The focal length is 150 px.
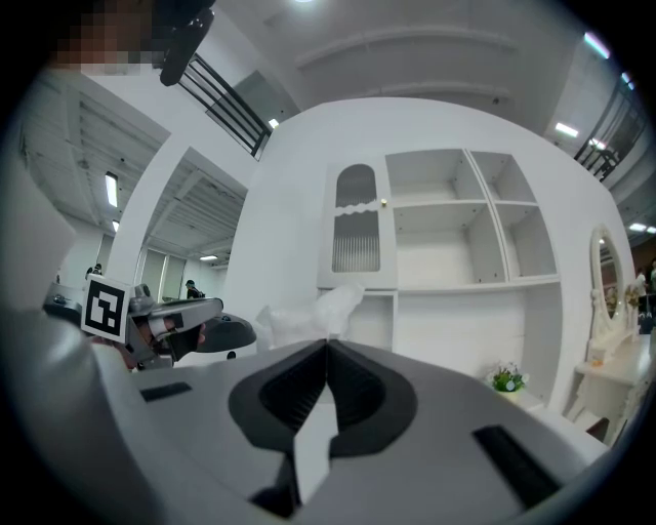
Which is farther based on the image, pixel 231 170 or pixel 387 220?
pixel 231 170

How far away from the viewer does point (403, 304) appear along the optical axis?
2.244 feet

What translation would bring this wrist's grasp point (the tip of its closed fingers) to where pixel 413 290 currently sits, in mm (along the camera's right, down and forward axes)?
(288, 37, 372)

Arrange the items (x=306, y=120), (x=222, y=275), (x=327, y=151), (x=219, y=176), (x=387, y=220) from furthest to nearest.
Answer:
1. (x=222, y=275)
2. (x=306, y=120)
3. (x=219, y=176)
4. (x=327, y=151)
5. (x=387, y=220)

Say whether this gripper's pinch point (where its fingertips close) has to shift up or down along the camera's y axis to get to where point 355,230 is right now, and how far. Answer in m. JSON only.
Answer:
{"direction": "up", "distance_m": 0.184}

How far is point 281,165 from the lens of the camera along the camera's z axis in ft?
4.481

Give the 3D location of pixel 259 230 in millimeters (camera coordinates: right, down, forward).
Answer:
(-588, -284, 1214)

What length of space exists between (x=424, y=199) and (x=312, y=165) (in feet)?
3.049

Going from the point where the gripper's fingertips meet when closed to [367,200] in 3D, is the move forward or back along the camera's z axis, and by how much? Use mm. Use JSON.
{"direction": "forward", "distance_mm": 491}

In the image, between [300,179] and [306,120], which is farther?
[306,120]

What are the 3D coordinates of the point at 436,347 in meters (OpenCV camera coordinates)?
(0.485, 0.380, 0.573)

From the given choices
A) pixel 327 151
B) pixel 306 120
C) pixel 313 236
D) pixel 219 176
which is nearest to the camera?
pixel 313 236

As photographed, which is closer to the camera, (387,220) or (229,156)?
(387,220)

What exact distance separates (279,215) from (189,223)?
10.092 feet

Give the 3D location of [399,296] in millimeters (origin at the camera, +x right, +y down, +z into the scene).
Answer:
(334, 158, 699)

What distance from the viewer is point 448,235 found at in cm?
66.0

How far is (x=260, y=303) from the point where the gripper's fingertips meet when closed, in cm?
105.4

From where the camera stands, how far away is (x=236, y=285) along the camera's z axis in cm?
118.3

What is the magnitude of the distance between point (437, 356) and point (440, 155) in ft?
3.120

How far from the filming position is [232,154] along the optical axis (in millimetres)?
1292

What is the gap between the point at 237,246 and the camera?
1.310 metres

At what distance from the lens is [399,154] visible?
614 mm

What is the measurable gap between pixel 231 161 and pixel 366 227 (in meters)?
1.682

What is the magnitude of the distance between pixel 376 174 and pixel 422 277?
52.2cm

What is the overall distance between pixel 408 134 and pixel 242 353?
1799 millimetres

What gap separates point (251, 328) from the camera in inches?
30.80

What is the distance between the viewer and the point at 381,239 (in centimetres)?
53.5
